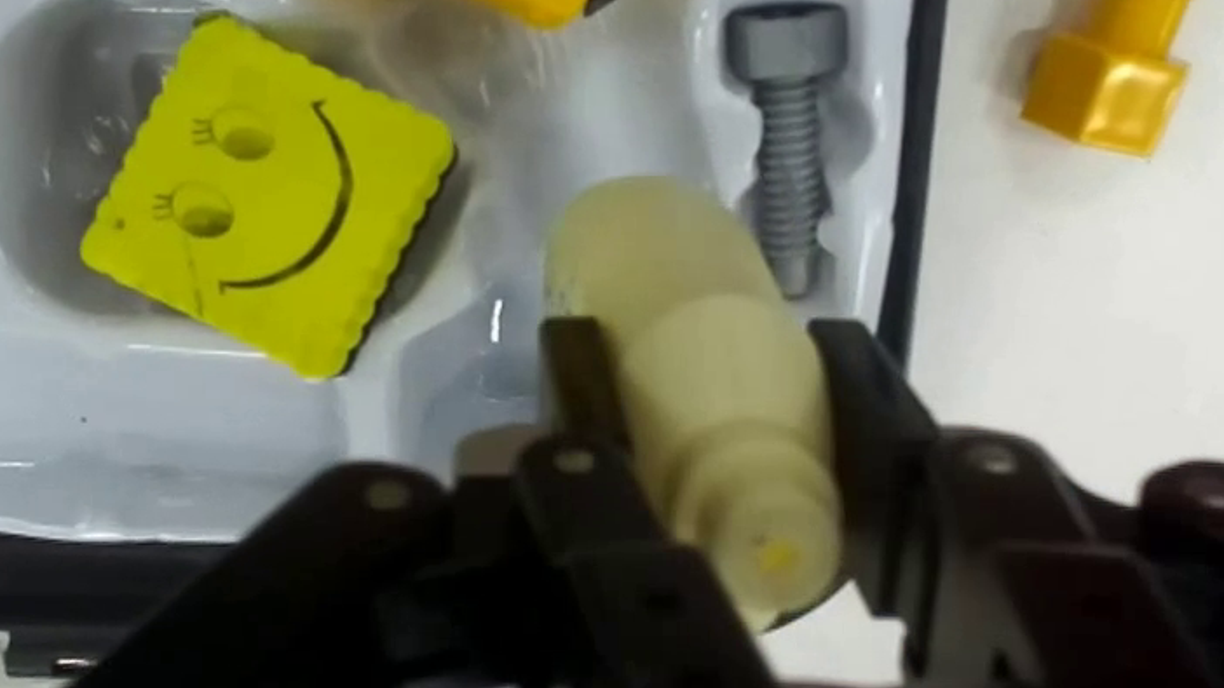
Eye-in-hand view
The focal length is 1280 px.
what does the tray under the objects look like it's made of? it looks like shiny, thin molded plastic.
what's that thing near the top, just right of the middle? it's a grey screw with a cylindrical head.
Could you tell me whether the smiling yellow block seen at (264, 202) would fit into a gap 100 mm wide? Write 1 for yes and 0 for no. 1
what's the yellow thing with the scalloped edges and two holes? a flat square smiley face piece
